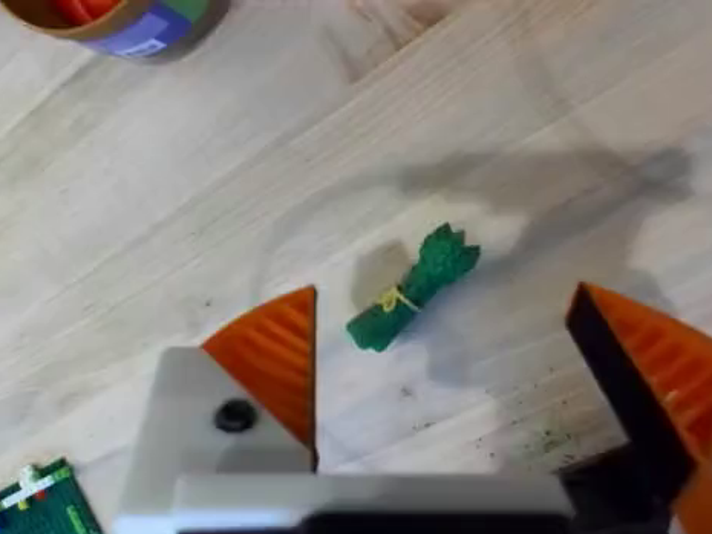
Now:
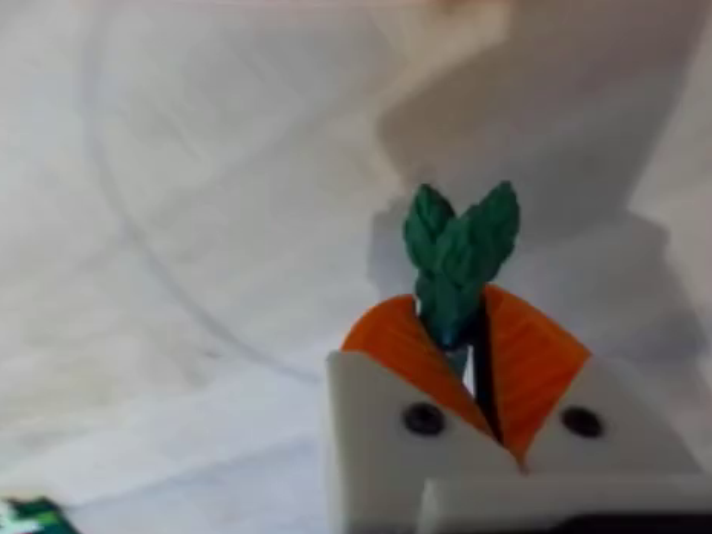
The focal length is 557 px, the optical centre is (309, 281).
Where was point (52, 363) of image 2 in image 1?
[92, 325]
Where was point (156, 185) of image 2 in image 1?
[181, 182]
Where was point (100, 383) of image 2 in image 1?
[124, 339]
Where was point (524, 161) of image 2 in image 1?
[392, 149]
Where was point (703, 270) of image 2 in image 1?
[504, 210]
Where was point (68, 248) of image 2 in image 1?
[118, 231]
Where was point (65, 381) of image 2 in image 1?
[98, 341]
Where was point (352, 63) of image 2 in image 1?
[295, 100]
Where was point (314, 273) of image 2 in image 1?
[275, 234]
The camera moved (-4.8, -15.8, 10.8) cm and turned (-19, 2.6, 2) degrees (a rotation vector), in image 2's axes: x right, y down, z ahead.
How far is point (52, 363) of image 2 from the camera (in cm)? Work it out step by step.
Match in image 1: (92, 325)
Lens distortion: small
Without the rotation = (92, 325) rotated by (19, -2.6, -2) degrees = (54, 145)
Parallax in y = 145 − 363 = -218 px
Pixels from centre = 145 − 281 = -136 px
Depth = (focal length × move down − pixels from centre × move ahead) / parallax = (557 × (-15.8) − (-136) × 10.8) / (-218) = (-8800.6 − (-1468.8)) / (-218) = -7331.8 / (-218) = 33.6 cm
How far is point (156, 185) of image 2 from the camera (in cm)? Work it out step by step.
Match in image 1: (181, 182)
Lens distortion: small
Without the rotation = (181, 182) rotated by (19, -2.6, -2) degrees = (128, -26)
Parallax in y = -26 − 185 = -211 px
Pixels from centre = -26 − 281 = -307 px
Depth = (focal length × move down − pixels from centre × move ahead) / parallax = (557 × (-15.8) − (-307) × 10.8) / (-211) = (-8800.6 − (-3315.6)) / (-211) = -5485 / (-211) = 26.0 cm
